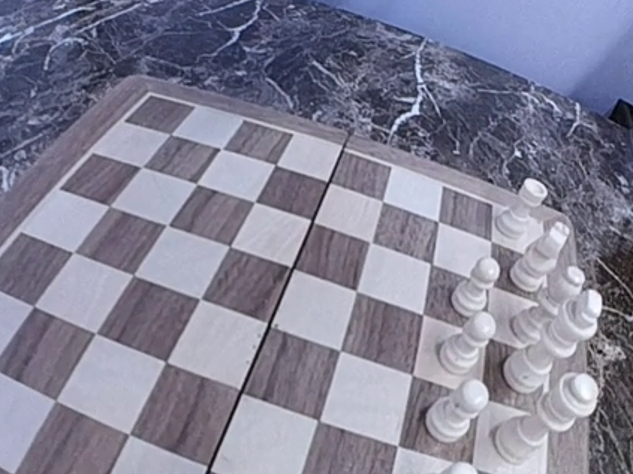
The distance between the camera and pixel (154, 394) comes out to 16.5 cm.
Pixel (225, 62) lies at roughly 38.0 cm from the camera.
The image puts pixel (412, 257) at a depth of 23.4 cm.
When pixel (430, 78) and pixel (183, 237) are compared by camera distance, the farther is pixel (430, 78).
